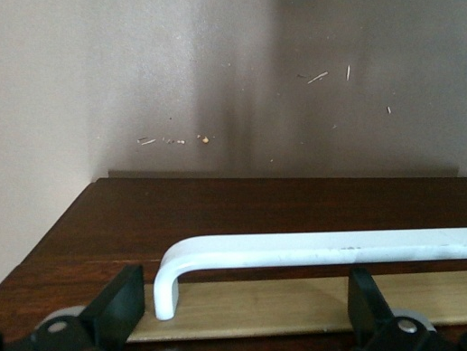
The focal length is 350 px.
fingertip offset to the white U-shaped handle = 0.1 inches left / 0.9 inches up / 1.1 inches back
